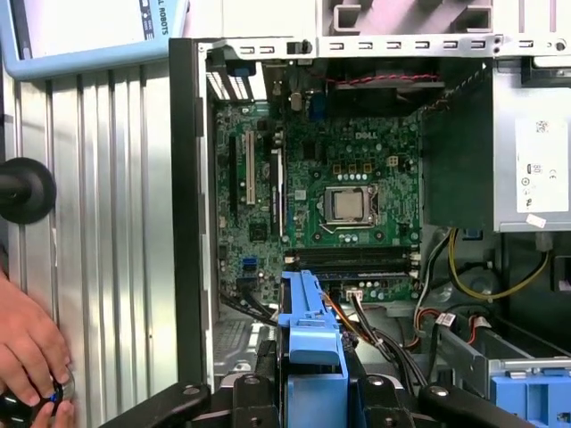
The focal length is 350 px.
The depth of the spot at pixel (376, 324) is 44.1 cm.
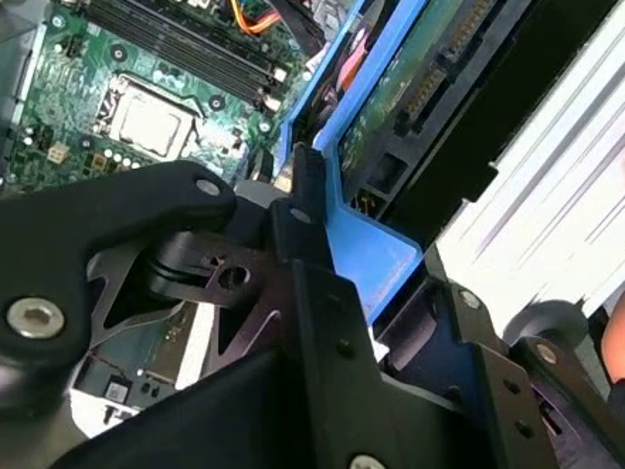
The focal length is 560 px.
The depth of the spot at pixel (158, 206) is 9.6 cm.
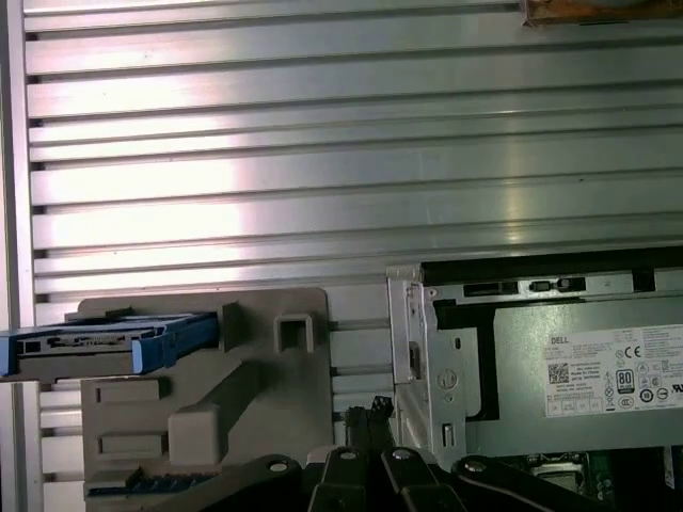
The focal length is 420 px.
The depth of the spot at pixel (197, 492) is 9.4 cm.
